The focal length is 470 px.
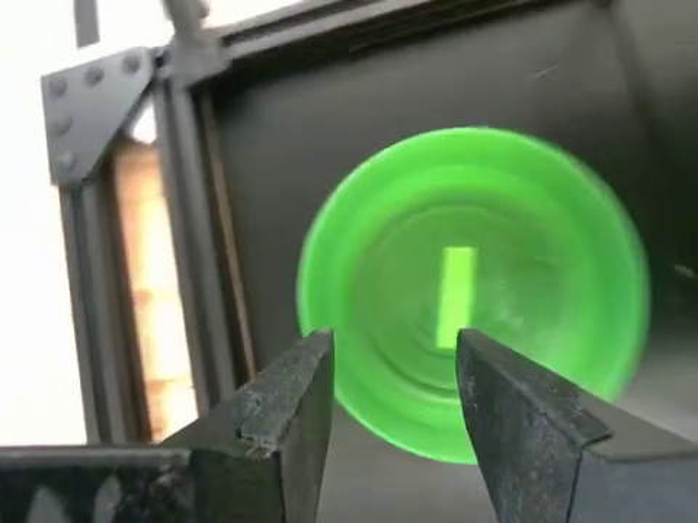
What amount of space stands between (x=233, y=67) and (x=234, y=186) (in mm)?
57

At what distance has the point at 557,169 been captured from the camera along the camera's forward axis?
0.18 metres

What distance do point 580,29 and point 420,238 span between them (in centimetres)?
12.3

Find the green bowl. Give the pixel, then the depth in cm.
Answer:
(531, 276), 20.2 cm

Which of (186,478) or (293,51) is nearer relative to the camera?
(186,478)

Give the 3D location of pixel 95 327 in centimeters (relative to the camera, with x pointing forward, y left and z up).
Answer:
(21.8, 11.8, -3.1)

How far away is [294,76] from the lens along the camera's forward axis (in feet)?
0.77

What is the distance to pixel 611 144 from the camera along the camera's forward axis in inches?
8.14

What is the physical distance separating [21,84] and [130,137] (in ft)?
0.28

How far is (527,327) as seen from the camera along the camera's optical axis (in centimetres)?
20.0

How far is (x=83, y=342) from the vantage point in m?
0.22

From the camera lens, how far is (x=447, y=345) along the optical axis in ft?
0.67

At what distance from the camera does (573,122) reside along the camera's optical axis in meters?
0.21

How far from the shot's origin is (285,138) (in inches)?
9.15

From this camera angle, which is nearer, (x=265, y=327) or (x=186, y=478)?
(x=186, y=478)

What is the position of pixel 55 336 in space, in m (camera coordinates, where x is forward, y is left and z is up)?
(0.237, 0.148, -0.038)

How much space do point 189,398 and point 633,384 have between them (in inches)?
7.74

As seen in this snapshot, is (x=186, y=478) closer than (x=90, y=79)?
Yes
